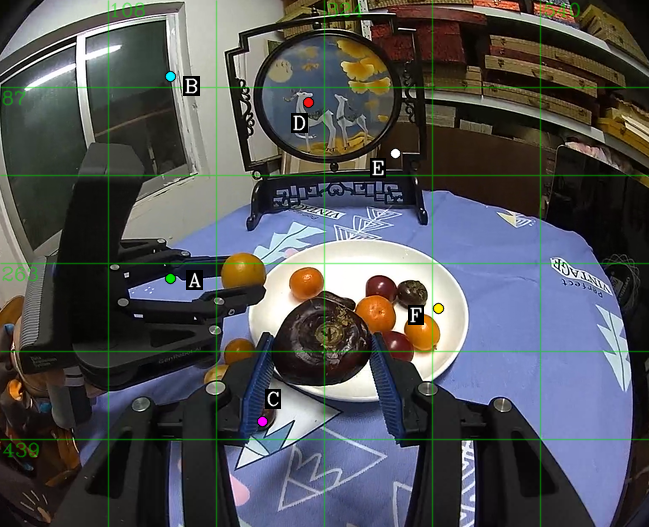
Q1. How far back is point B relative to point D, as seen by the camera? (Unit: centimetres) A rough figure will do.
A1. 50 cm

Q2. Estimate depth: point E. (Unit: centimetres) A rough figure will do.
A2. 120 cm

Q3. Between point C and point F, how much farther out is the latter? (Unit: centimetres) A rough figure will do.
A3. 10 cm

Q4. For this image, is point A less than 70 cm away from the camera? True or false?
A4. True

